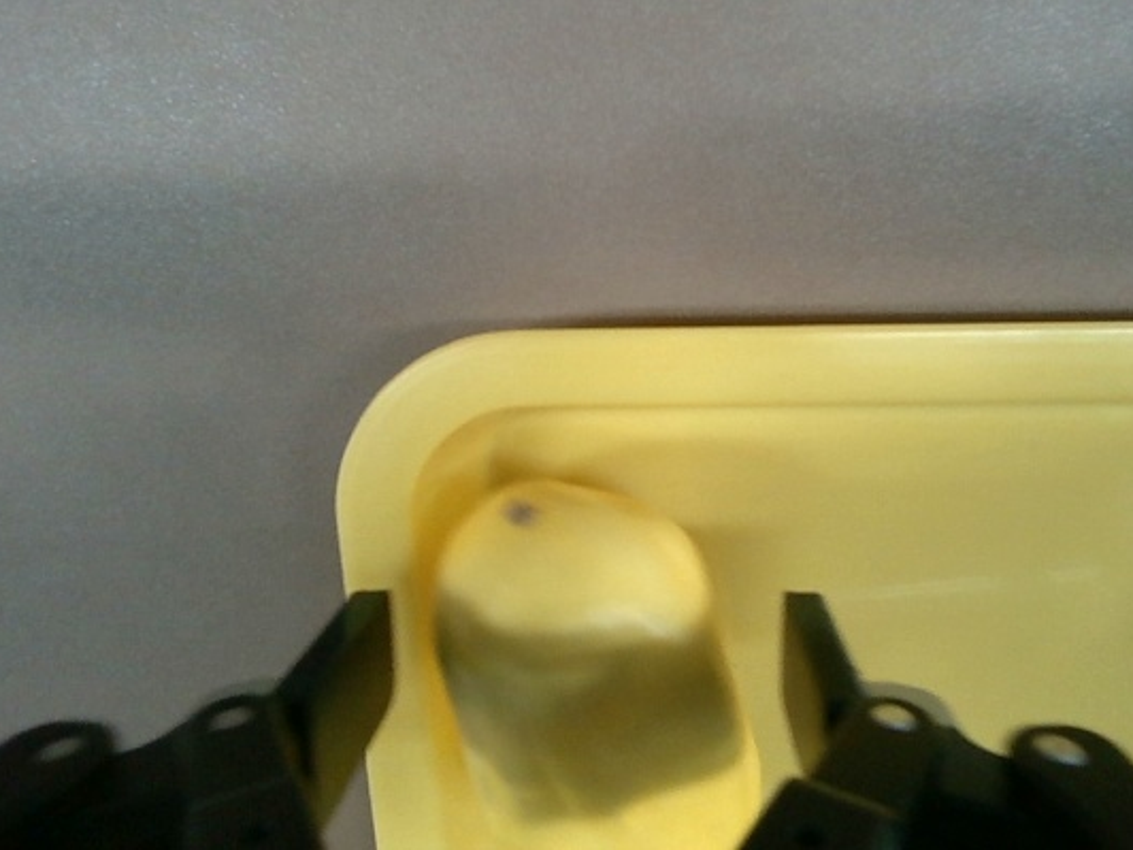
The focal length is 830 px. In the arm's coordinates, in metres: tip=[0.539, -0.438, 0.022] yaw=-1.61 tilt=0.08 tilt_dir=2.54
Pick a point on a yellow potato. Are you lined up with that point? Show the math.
Yellow potato: pixel (580, 616)
Spot straight below the gripper: (587, 659)
Offset right in the image ~ 0.001 m
Offset up in the image ~ 0.018 m
Image right, in the arm's axes = (cos(yaw), sin(yaw)) = (cos(-1.61), sin(-1.61)) = (-0.039, -0.999)
Image up, in the arm's axes = (-sin(yaw), cos(yaw)) = (0.999, -0.039)
Move = offset right * image right + offset up * image up = 0.001 * (-0.039, -0.999) + 0.018 * (0.999, -0.039) = (0.018, -0.002) m
Goal = tip + move = (0.539, -0.438) + (0.018, -0.002) = (0.557, -0.440) m
Length of the move = sqrt(0.018**2 + (-0.002)**2) = 0.018 m
Lined up (within 0.02 m)? 0.018 < 0.02, so yes
